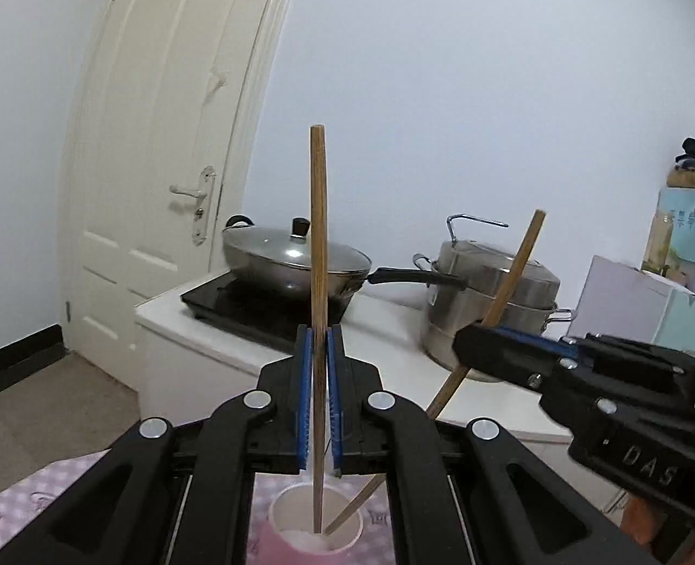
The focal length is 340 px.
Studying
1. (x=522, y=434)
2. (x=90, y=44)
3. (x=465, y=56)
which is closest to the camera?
(x=522, y=434)

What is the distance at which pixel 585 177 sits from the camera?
0.774 meters

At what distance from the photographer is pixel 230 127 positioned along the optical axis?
88.2cm

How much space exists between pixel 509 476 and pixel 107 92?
59.30 inches

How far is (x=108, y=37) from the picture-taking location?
841mm

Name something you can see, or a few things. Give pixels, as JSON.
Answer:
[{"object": "pink cup", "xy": [294, 554]}]

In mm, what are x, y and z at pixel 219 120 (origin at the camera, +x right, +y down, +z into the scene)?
(-385, -488, 882)

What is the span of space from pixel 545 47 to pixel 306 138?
798 millimetres

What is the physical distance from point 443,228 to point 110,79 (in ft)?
4.421

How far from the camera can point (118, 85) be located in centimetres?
89.7

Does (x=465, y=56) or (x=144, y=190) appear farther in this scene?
(x=144, y=190)

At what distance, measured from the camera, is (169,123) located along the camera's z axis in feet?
2.984

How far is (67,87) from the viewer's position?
34.00 inches

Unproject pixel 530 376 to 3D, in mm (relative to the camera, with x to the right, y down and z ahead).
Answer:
(64, 34, 103)

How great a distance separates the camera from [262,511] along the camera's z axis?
0.314 meters

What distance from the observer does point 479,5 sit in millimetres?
683

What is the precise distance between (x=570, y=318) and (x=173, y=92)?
1.277 m

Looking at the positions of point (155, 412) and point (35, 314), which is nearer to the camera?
point (155, 412)
